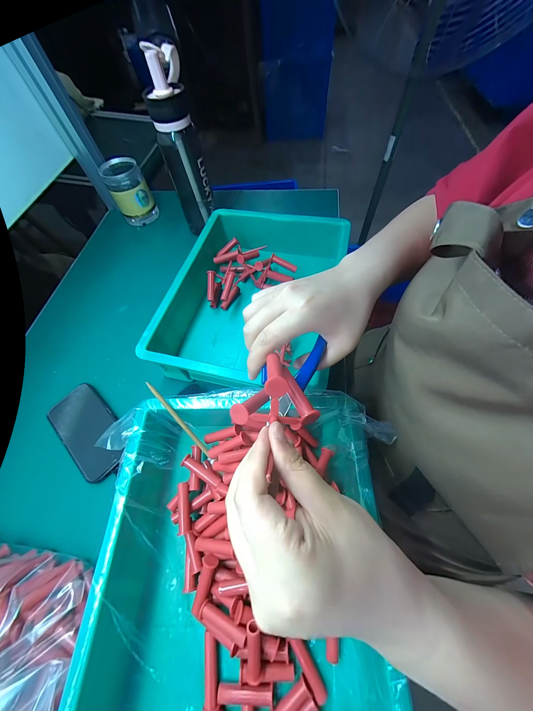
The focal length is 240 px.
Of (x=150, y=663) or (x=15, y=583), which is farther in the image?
(x=15, y=583)

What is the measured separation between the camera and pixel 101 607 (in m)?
0.212

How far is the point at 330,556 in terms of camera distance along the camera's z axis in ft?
0.376

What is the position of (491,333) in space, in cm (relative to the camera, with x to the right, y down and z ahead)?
(10.9, -1.1, 11.7)

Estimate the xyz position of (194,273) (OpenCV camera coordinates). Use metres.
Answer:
(-0.129, -0.145, 0.431)

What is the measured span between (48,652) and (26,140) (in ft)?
2.530

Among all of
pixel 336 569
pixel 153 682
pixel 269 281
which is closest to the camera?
pixel 336 569

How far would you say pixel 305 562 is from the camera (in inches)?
4.22

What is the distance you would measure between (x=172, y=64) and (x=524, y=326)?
1.863ft

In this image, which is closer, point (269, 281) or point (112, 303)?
point (269, 281)

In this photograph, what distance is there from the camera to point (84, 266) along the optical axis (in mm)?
527

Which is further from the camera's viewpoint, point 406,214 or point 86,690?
point 406,214

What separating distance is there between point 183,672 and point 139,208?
2.464 ft

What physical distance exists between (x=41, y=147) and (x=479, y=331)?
771 millimetres

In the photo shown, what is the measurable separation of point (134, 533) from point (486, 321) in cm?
34.2

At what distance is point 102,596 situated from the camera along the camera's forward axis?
0.215 meters

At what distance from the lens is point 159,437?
11.30 inches

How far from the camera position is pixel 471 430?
148 mm

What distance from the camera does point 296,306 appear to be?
0.663 ft

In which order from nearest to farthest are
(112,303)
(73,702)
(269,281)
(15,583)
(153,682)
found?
(73,702), (153,682), (15,583), (269,281), (112,303)

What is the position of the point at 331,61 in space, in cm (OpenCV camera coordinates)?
(48.2, -218.9, 180.2)

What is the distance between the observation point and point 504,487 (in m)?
0.138

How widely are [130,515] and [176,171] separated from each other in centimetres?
55.7
